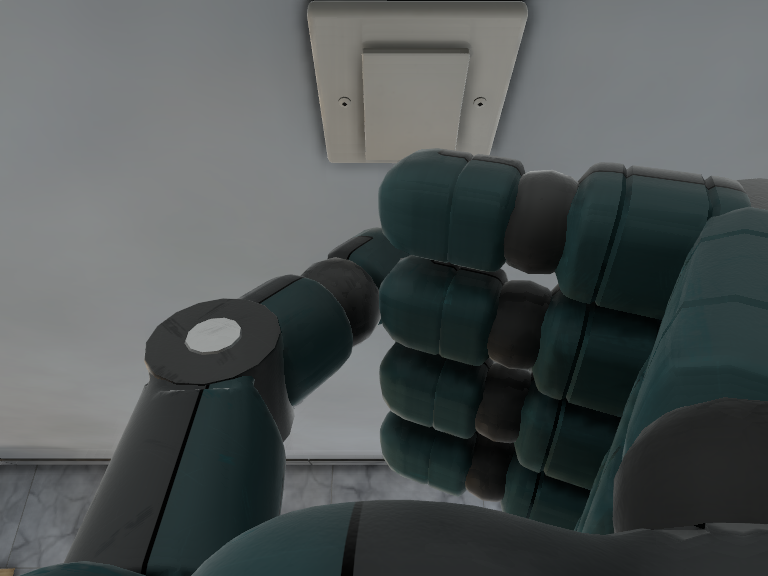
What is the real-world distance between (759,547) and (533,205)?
7.1 cm

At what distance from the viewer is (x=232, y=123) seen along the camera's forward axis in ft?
0.82

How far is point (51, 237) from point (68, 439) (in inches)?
34.87

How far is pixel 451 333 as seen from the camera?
0.12 meters

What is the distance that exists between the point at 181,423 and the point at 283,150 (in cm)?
20.0

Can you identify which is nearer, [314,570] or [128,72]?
[314,570]

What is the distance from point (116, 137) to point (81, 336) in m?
0.33

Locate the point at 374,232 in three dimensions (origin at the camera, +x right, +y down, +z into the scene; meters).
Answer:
(-0.003, -0.019, 0.166)

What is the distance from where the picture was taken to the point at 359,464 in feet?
4.35

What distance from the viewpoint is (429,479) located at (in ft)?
0.51

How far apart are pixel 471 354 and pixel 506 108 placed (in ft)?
0.54

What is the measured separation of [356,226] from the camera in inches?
13.02

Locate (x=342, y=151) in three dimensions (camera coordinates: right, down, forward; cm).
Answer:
(-2.1, -7.1, 25.4)

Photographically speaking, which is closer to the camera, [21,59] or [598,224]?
[598,224]

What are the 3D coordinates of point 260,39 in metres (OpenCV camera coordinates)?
(-0.052, -0.105, 0.207)

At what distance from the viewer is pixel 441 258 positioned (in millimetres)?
110

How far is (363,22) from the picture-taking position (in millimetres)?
191

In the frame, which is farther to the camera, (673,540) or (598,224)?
(598,224)

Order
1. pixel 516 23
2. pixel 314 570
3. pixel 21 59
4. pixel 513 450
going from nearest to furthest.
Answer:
1. pixel 314 570
2. pixel 513 450
3. pixel 516 23
4. pixel 21 59

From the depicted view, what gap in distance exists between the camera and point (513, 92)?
232mm

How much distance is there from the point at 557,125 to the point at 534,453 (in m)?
0.18

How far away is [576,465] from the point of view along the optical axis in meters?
0.12

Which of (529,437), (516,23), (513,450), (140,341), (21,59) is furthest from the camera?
(140,341)
